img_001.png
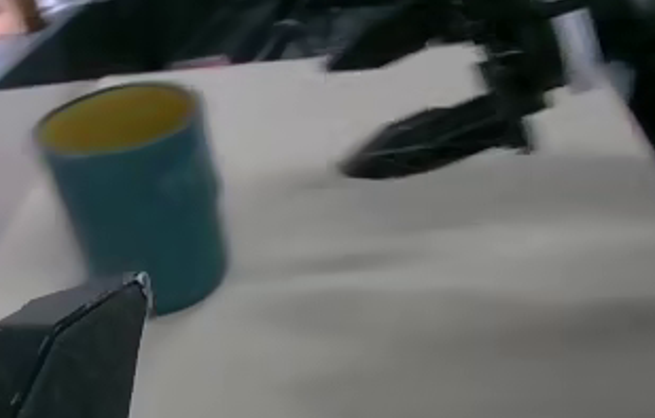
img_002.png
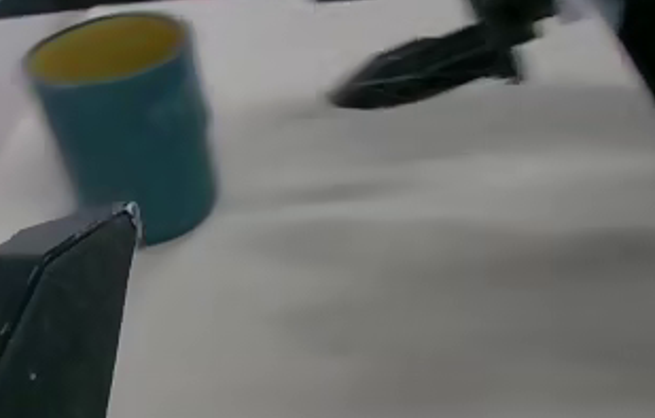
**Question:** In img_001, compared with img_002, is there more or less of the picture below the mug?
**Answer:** less

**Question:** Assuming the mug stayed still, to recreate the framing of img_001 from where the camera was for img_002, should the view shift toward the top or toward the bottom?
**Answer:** toward the top

